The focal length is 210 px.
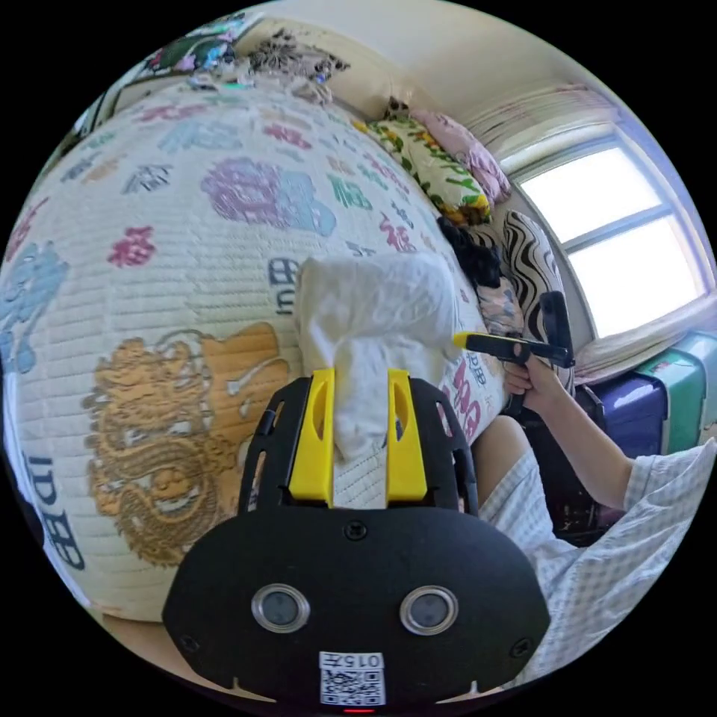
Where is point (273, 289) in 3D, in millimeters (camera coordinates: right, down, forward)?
(-82, -72, 178)

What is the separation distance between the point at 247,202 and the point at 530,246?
1.114 metres

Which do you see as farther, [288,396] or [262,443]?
[288,396]

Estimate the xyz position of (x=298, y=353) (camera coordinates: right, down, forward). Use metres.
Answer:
(-0.056, -0.011, 0.179)

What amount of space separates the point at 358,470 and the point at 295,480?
140mm

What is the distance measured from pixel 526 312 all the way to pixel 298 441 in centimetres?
92.9

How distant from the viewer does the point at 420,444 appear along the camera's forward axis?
7.5 cm

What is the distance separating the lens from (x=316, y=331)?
0.150 metres

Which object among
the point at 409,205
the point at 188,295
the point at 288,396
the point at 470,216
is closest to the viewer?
the point at 288,396

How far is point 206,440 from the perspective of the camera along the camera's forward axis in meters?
0.115

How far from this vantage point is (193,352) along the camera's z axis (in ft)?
0.407

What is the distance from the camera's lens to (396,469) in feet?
0.221

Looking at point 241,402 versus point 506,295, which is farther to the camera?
point 506,295

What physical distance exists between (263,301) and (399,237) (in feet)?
1.088

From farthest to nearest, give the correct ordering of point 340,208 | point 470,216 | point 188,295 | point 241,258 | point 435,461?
point 470,216 > point 340,208 > point 241,258 > point 188,295 > point 435,461

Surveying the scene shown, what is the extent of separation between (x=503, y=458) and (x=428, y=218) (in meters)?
0.770

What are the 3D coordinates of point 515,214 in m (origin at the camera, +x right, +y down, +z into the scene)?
(0.831, -0.817, 0.763)

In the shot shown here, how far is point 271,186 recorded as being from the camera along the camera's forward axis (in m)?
0.203

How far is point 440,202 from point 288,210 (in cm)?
100.3

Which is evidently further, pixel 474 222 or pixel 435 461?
pixel 474 222

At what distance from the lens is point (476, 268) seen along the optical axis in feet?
2.189

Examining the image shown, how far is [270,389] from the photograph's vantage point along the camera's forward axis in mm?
156

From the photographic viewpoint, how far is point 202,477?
10.4 centimetres
